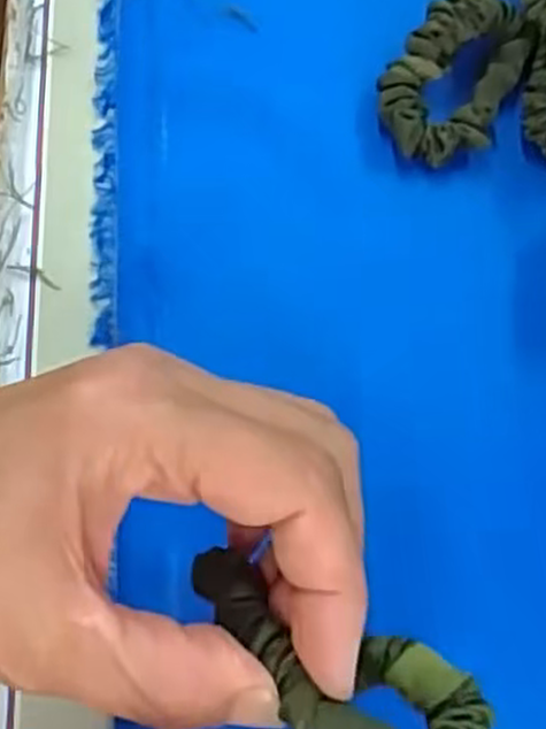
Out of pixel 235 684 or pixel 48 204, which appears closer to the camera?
pixel 235 684

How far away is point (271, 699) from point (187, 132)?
8.49 inches

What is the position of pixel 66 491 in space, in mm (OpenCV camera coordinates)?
(-42, 25, 176)

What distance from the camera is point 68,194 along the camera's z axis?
0.32m

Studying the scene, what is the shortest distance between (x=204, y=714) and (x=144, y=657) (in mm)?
18

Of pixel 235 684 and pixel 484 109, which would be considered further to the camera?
pixel 484 109

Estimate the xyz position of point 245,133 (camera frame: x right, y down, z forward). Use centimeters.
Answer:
(-1.1, -9.0, 33.3)

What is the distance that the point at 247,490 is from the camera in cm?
17.8

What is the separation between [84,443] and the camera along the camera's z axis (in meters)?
0.17

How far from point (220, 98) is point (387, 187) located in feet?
0.24

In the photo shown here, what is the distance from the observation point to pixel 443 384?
330 mm

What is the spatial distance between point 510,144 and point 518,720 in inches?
7.98

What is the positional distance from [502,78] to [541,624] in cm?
19.7

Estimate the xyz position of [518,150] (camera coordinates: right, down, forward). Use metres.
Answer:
(0.091, -0.080, 0.329)

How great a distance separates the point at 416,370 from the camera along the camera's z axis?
33.0 cm

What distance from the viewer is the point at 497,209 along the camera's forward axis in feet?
1.08

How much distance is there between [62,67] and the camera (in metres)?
0.33

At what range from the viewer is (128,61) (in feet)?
1.09

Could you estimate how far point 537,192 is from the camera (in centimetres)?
33.0

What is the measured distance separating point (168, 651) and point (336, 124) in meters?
0.21
